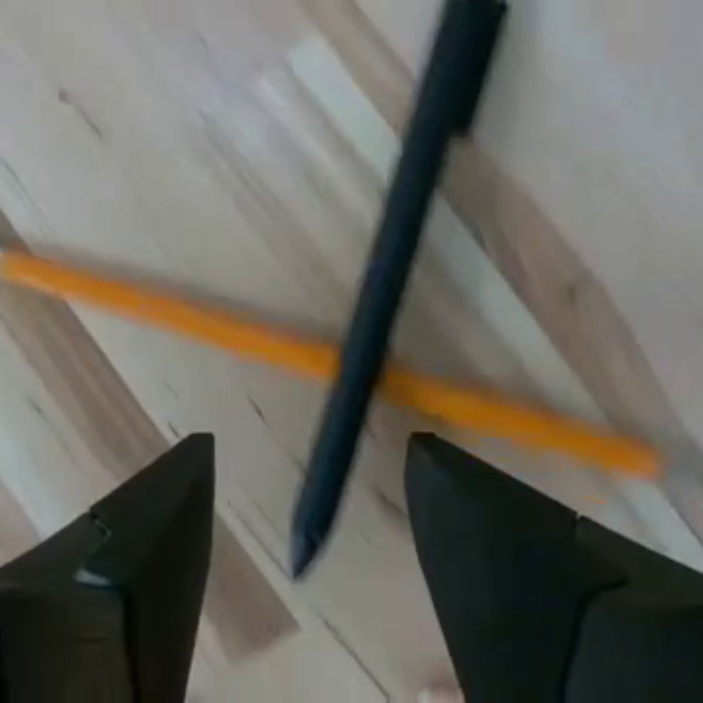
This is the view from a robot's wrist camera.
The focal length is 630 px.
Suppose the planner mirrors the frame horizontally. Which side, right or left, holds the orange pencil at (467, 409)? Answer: left
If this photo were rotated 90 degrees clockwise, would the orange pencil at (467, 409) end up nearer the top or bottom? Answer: bottom
